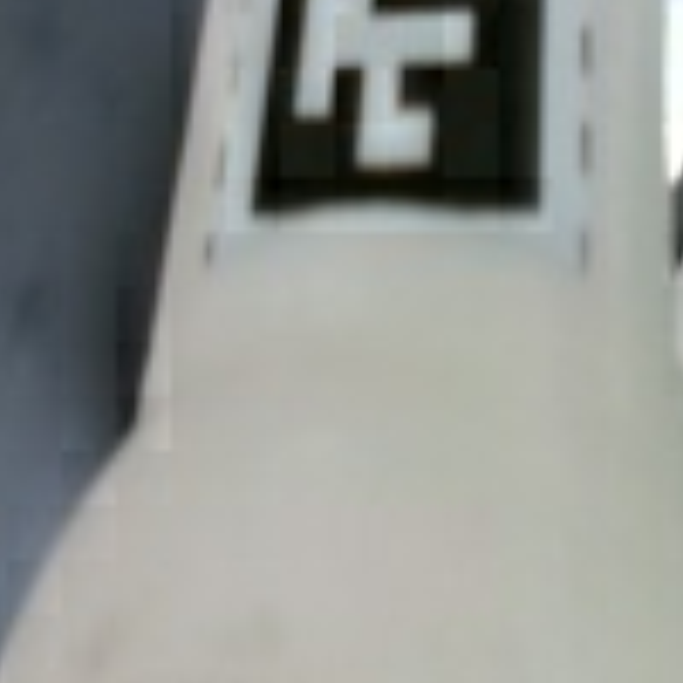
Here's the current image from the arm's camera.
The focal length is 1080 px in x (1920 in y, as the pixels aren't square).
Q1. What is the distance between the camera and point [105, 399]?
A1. In this image, the depth of point [105, 399] is roughly 23.4cm.

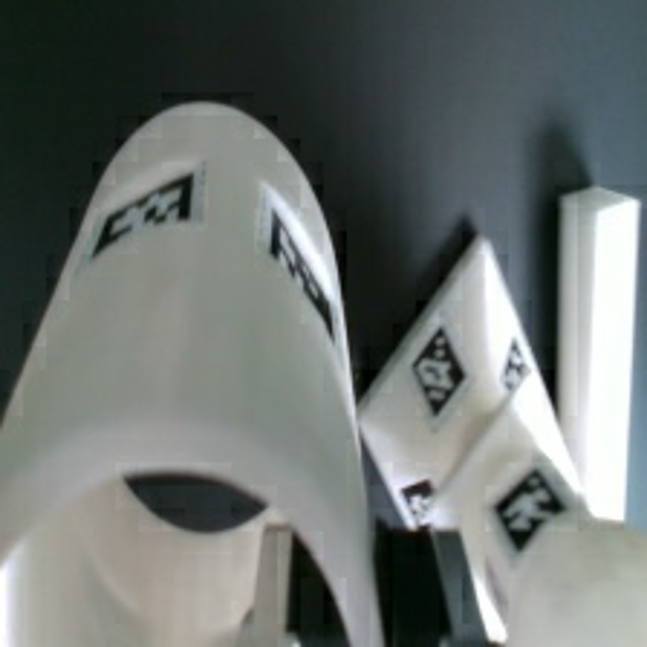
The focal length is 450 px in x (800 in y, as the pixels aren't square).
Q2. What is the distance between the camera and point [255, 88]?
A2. In this image, the depth of point [255, 88] is roughly 22.1cm.

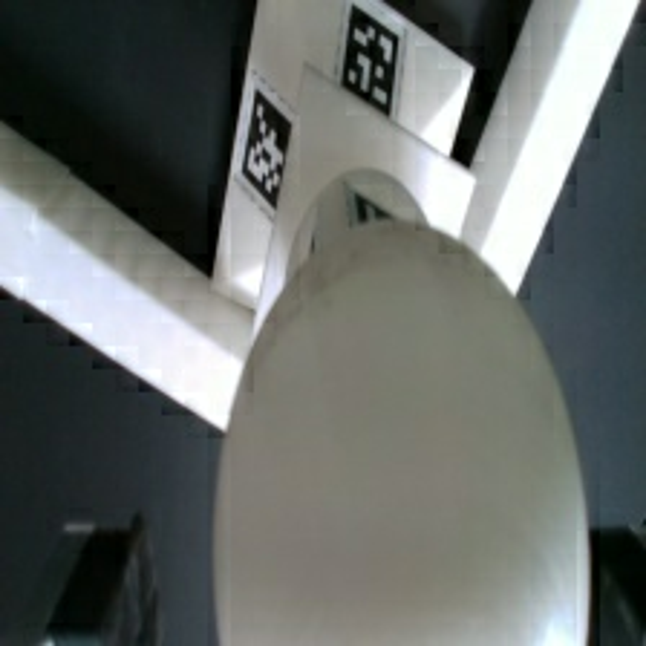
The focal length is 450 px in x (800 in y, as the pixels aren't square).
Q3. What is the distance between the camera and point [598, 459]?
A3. In this image, the depth of point [598, 459] is roughly 25.5cm.

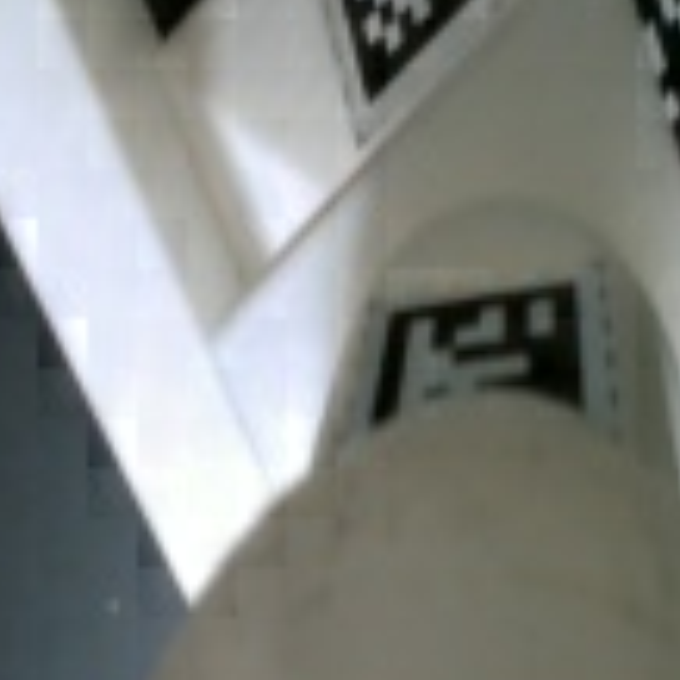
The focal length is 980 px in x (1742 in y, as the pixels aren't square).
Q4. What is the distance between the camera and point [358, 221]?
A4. In this image, the depth of point [358, 221] is roughly 12.2cm.

